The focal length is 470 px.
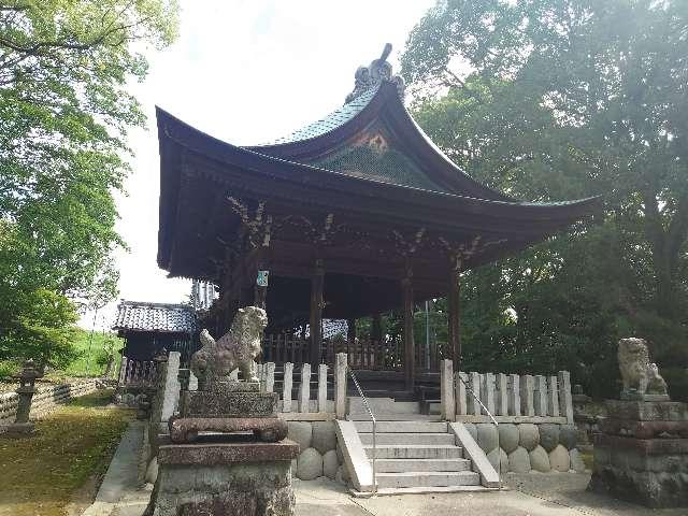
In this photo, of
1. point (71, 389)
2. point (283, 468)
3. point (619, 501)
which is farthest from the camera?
point (71, 389)

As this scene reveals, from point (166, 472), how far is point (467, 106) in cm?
2032

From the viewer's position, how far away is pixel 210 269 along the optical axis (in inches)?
600

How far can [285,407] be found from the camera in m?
7.51

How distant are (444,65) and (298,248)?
18.9 meters

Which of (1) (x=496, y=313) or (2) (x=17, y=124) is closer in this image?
(2) (x=17, y=124)

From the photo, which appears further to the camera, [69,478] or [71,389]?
[71,389]

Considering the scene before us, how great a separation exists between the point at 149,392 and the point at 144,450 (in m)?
9.51

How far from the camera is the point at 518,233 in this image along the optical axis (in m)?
10.8

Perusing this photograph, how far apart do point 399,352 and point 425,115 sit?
15569 millimetres

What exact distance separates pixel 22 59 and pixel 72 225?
553 centimetres

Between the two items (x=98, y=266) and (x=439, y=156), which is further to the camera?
(x=98, y=266)

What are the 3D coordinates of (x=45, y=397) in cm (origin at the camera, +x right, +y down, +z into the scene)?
(-1092, 509, 1730)

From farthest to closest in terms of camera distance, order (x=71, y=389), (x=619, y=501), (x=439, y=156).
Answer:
(x=71, y=389)
(x=439, y=156)
(x=619, y=501)

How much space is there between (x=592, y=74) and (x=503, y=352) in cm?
1013

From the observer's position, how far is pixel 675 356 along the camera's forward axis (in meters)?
12.5

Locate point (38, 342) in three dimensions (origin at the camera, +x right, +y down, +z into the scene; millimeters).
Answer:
(-11494, 3171, 17766)

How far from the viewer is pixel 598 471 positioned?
24.2ft

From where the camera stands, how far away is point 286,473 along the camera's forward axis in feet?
15.7

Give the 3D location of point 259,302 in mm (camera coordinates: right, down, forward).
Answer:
(-1591, 841, 8914)

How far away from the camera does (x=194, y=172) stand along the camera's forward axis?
8.06m

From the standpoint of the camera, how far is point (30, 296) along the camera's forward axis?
14.8 meters

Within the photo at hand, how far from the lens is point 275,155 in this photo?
9969 mm
